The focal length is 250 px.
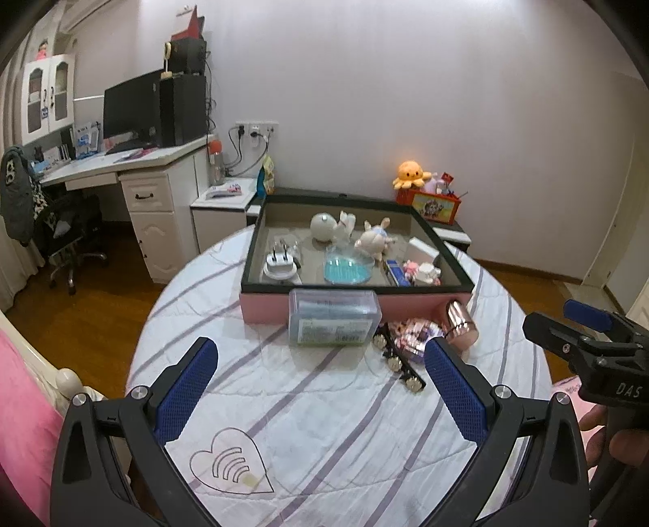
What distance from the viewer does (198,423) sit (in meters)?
0.17

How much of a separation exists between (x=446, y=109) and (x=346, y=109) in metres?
0.59

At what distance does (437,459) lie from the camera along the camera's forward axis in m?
0.16

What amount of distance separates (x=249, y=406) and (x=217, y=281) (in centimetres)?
17.8

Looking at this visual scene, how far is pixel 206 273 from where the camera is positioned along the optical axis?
32.5 centimetres

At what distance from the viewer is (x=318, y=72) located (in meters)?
1.02

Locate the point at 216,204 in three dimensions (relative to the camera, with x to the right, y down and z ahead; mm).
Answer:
(-496, -303, 1117)

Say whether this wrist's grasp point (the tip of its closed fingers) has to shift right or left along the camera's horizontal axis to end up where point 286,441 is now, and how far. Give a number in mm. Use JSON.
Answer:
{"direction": "left", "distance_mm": 26}

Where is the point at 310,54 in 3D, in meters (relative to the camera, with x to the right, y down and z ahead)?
(-0.046, -1.115, 0.957)

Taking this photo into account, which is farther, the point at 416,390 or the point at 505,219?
the point at 505,219

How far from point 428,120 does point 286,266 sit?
136.5 centimetres

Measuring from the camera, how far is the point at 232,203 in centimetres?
113.1

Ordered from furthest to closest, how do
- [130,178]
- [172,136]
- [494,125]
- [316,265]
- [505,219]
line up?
[505,219] > [494,125] > [172,136] > [130,178] > [316,265]

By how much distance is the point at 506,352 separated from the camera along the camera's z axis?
25.1 centimetres

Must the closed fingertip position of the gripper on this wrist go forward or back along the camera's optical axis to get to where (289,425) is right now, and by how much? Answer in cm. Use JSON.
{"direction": "forward", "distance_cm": 5.3}

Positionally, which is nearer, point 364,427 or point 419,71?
point 364,427

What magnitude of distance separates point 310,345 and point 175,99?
4.017ft

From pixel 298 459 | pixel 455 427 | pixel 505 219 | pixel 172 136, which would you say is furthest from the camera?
pixel 505 219

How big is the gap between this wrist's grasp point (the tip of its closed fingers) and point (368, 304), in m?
0.12

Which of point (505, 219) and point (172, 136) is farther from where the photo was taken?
point (505, 219)

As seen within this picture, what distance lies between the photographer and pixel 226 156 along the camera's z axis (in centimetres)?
130.4

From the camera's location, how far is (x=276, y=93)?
1.10 metres

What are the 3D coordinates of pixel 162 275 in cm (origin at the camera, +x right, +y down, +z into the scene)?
(-86.8, 4.5, 120.0)

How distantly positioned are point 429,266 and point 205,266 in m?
0.32

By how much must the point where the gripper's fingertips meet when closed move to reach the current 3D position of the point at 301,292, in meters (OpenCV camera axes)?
(-0.016, -0.010, 0.107)

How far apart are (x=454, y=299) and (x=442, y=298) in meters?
0.02

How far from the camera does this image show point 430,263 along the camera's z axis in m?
0.35
